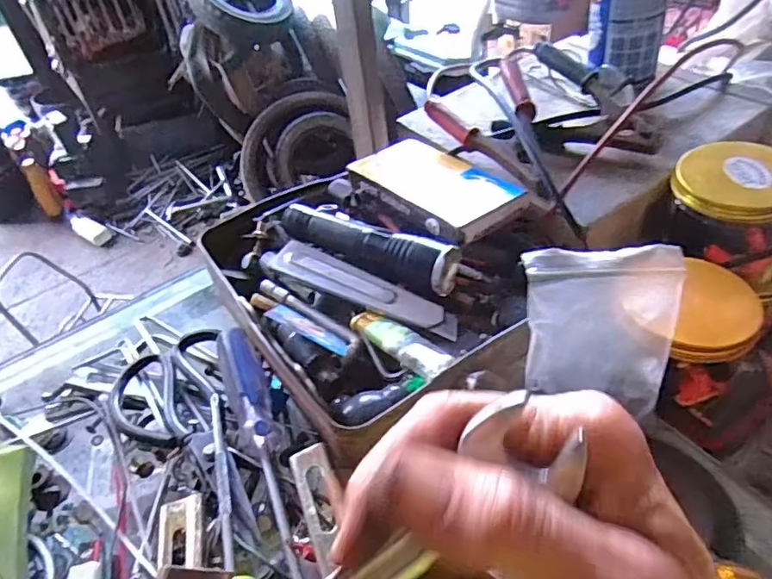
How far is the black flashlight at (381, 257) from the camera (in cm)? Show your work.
Endpoints: (280, 221), (455, 277)
True size ≈ 13.5 cm
Size in the image = √((455 − 280)² + (277 − 221)²) = 184 px
Focal length ≈ 560 px
Distance from the camera = focal length × true size ÷ size in the image = 560 × 13.5 ÷ 184 = 41.1 cm
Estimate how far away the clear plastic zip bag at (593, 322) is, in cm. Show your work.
Endpoints: (636, 247), (637, 420)
True size ≈ 10.3 cm
Size in the image = √((637 − 636)² + (420 − 247)²) = 173 px
Distance from the camera = focal length × true size ÷ size in the image = 560 × 10.3 ÷ 173 = 33.3 cm
